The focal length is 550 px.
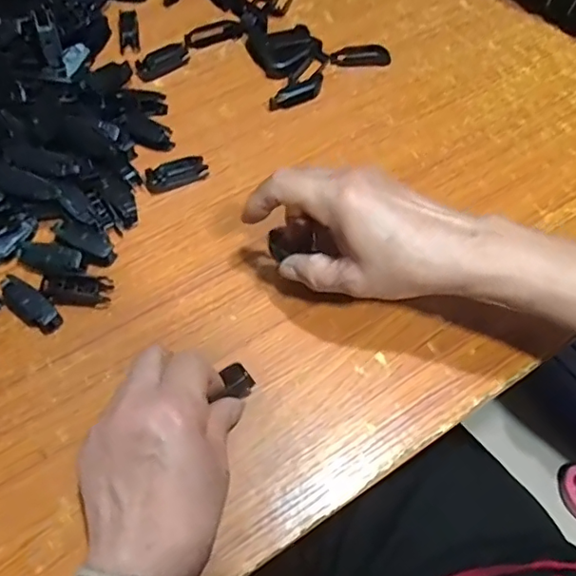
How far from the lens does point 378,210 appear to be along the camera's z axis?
31.3cm

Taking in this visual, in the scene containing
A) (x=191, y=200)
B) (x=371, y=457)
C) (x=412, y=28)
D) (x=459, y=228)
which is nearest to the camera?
(x=459, y=228)

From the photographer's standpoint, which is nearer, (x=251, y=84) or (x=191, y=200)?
(x=191, y=200)

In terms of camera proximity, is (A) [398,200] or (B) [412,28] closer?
(A) [398,200]

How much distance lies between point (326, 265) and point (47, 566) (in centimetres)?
24.0

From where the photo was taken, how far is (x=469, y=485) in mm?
460

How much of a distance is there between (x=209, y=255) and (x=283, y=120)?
5.84 inches

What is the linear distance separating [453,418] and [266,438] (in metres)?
0.126

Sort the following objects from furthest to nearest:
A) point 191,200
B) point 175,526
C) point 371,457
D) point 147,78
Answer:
1. point 147,78
2. point 191,200
3. point 371,457
4. point 175,526

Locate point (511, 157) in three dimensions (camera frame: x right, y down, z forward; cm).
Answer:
(19.4, -11.3, 47.6)

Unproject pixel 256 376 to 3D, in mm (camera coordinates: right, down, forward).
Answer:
(-22, 61, 375)

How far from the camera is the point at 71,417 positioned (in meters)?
0.359

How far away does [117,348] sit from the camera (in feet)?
1.250

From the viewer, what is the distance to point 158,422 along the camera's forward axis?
0.272m

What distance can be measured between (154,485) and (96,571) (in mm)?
47

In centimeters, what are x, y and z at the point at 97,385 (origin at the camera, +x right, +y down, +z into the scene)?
(-12.7, 6.5, 36.8)

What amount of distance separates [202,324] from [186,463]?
133 millimetres

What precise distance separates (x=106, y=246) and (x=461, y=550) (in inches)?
14.62

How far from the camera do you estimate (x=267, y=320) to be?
396mm

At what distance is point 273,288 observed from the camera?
0.407 m

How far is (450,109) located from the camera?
1.632ft

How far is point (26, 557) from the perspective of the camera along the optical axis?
31.8 cm

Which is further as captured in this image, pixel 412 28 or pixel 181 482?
pixel 412 28
